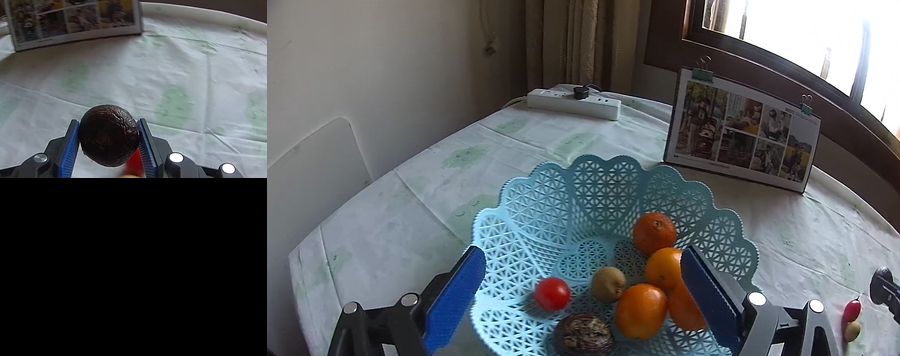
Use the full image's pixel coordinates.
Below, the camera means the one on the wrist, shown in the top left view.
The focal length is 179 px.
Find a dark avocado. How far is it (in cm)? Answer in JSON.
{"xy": [108, 134], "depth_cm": 10.1}
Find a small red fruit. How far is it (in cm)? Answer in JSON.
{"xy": [133, 165], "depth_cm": 14.7}
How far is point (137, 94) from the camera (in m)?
0.231
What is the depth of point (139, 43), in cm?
31.5
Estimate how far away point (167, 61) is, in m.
0.268
